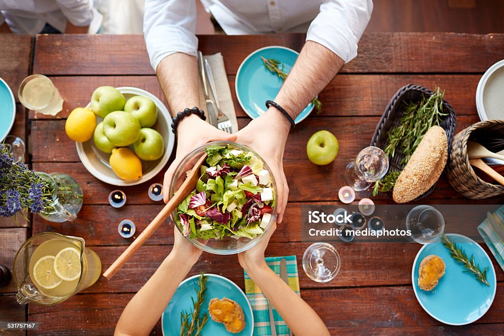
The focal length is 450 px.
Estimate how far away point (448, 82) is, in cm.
122.1
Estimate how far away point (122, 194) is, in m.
1.144
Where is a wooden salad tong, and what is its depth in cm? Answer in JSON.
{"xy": [158, 219], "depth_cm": 84.9}
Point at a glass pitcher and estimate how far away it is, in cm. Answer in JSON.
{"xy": [54, 268], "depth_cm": 104.1}
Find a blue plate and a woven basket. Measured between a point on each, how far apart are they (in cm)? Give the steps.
Blue plate: pixel (456, 285), depth ≈ 111.5 cm
Woven basket: pixel (399, 112), depth ≈ 118.0 cm
Difference in the image plane ≈ 44.7 cm
Depth difference = 118.0 − 111.5 = 6.5 cm
Distance = √(difference in the image plane² + depth difference²) = √(44.7² + 6.5²) = 45.2 cm
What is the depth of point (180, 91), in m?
1.080
